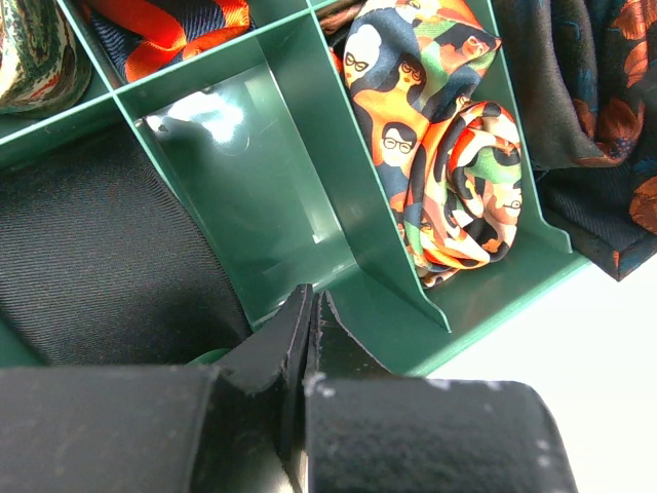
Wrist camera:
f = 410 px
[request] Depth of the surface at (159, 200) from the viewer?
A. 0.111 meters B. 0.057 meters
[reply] A
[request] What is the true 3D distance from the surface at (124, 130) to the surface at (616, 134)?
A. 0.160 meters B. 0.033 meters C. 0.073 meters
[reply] A
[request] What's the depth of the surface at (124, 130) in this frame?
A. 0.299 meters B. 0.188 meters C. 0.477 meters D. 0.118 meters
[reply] D
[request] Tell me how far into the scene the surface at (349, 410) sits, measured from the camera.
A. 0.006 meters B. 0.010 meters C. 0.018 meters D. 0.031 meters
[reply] D
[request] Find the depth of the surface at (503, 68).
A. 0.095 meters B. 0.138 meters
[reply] B
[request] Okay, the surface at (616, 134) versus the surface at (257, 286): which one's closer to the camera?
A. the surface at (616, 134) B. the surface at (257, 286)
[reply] A
